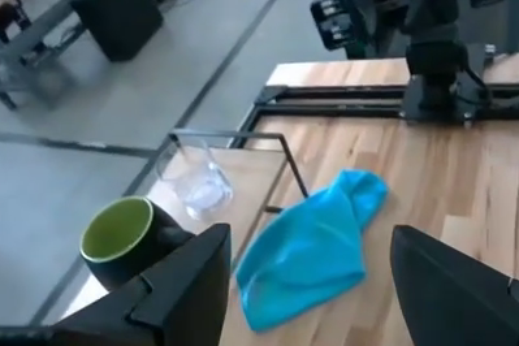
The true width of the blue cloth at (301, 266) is 0.146 m.
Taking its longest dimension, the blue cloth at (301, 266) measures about 0.256 m.
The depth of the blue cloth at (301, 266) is 0.604 m.
